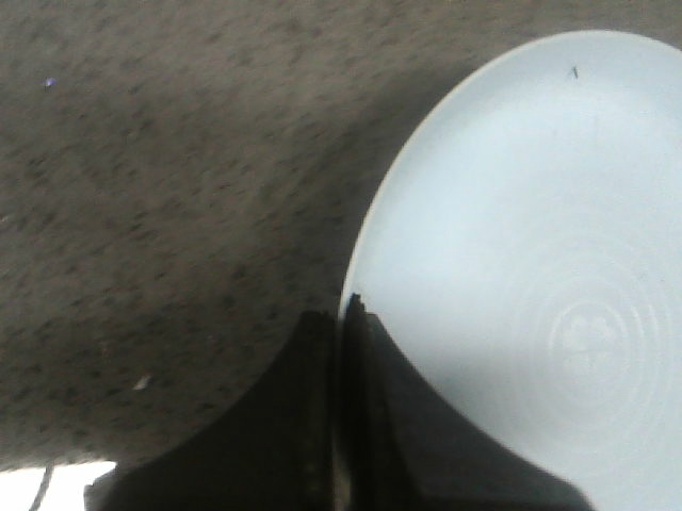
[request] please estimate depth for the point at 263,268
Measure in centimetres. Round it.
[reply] 17 cm
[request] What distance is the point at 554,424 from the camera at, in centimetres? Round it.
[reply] 17 cm
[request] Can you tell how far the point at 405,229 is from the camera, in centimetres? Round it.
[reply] 16 cm
